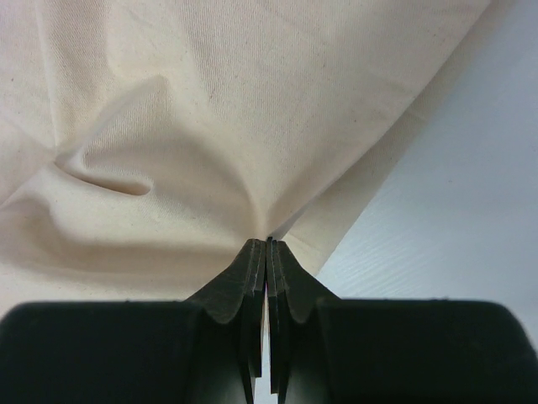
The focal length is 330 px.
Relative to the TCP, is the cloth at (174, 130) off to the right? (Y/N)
N
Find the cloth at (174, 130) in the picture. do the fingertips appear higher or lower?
lower
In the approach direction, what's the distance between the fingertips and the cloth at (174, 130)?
about 0.046 m
